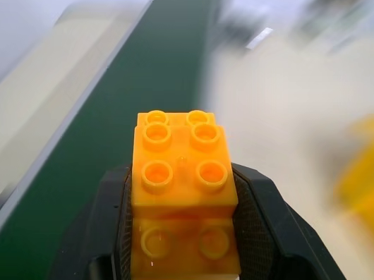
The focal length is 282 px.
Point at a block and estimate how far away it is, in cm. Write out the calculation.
Pixel: (183, 193)
Edge pixels: (131, 197), (237, 195)
Size in the image = sqrt((237 - 131)^2 + (197 - 195)^2) = 106 px
Physical size ≈ 3.0 cm
Distance from the camera = focal length * physical size / size in the image = 282 * 3.0 / 106 = 8.0 cm
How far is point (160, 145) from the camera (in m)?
0.09
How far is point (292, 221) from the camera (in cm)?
6.5
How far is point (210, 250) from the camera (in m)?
0.08
